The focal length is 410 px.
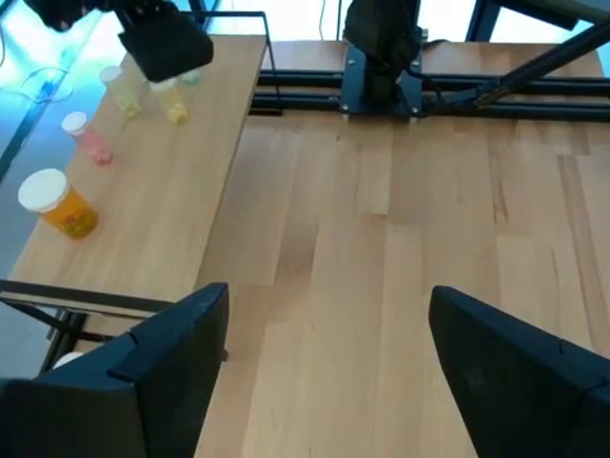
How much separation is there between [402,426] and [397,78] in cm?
47.7

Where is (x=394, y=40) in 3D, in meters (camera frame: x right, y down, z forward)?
(0.121, -0.257, 0.564)

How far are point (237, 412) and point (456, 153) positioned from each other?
47.4 centimetres

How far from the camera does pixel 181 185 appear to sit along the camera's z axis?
0.450 meters

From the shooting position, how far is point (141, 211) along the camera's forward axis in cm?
43.6

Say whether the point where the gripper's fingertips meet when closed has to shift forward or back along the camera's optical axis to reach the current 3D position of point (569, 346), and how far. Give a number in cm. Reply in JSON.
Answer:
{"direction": "back", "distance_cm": 3.8}

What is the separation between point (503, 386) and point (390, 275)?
466 millimetres

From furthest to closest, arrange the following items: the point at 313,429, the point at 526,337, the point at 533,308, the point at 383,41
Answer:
the point at 383,41
the point at 533,308
the point at 313,429
the point at 526,337

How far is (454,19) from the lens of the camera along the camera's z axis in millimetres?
782

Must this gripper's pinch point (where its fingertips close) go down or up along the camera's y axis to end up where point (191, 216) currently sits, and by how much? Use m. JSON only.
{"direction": "up", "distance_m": 0.033}

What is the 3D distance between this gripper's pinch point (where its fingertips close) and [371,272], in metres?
0.438

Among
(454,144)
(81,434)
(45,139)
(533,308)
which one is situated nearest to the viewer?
(81,434)

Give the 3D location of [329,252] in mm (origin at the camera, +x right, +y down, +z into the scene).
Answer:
(33, 32, 558)

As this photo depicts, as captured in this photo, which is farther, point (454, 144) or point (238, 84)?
point (454, 144)

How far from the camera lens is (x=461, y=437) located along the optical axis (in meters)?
0.435

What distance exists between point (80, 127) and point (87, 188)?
70 mm

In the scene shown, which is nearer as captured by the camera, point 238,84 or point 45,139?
point 238,84

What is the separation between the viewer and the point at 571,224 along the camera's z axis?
0.553 metres

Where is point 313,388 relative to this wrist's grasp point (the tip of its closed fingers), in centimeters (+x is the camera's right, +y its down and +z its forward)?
(0.2, 16.3, 36.1)

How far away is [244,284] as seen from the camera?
0.543 m

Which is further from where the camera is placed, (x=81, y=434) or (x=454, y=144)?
(x=454, y=144)

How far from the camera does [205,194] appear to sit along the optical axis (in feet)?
1.446

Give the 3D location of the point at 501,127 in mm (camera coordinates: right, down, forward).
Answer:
(303, -156, 645)

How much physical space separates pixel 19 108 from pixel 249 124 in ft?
6.309

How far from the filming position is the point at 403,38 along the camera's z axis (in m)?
0.565

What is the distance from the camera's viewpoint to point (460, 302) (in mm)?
92

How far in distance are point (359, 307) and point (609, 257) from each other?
0.323 metres
